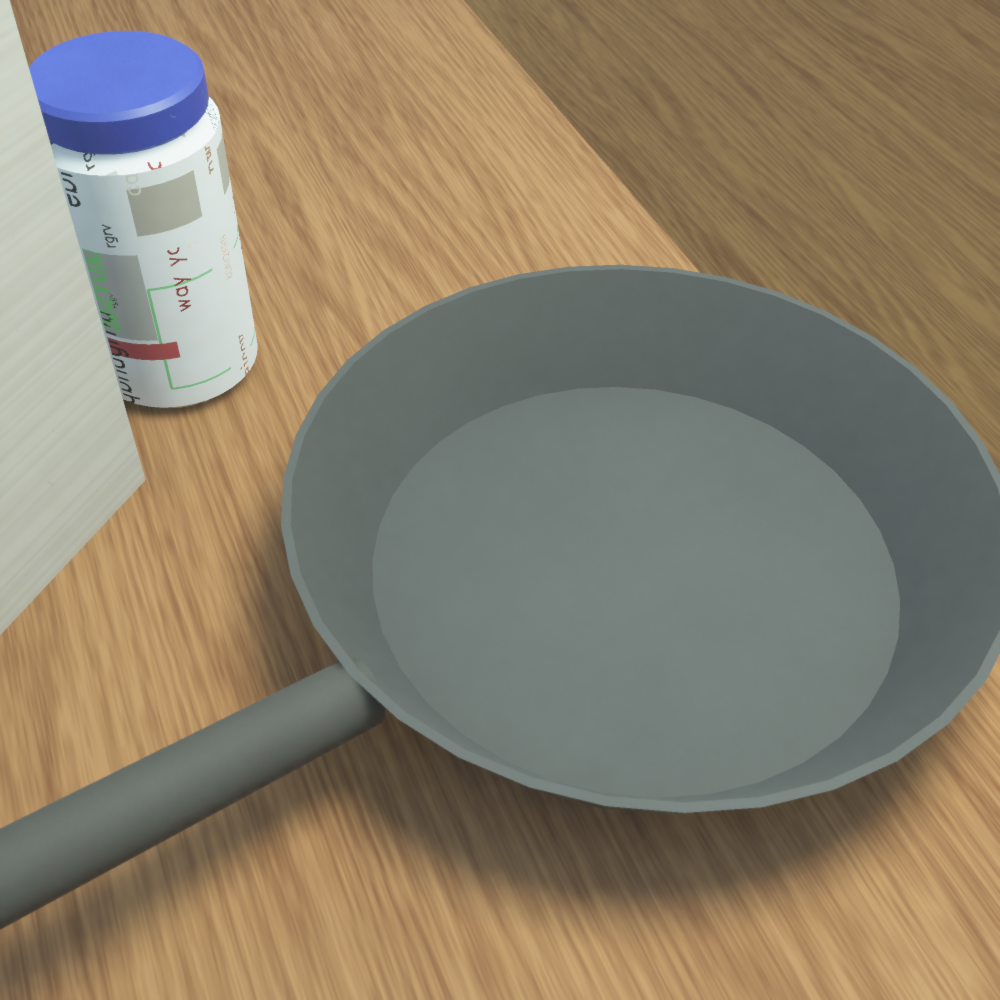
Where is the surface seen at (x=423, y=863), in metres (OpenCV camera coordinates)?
(-0.023, 0.107, 0.356)

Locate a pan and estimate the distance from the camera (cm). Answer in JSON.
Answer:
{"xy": [602, 562], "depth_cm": 43.0}

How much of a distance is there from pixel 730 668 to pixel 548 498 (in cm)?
9.5

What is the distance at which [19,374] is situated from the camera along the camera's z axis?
1.230 feet

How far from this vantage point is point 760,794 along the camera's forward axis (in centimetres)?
32.9

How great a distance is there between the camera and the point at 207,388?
1.565 ft

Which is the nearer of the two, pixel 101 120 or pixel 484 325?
pixel 101 120

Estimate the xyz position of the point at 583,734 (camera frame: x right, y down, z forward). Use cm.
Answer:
(2.6, 7.4, 38.2)

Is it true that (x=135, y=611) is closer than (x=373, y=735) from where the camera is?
No

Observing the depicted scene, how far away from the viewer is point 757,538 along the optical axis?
43.9 centimetres

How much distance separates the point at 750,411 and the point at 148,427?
23.9cm

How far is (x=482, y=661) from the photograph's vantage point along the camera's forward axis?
400mm

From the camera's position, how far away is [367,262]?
55.4 centimetres

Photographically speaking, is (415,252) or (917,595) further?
(415,252)

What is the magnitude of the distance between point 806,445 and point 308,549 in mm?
203

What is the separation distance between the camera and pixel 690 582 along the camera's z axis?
1.394 feet

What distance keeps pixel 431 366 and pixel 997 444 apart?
50.86 inches

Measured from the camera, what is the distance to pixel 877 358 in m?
0.451
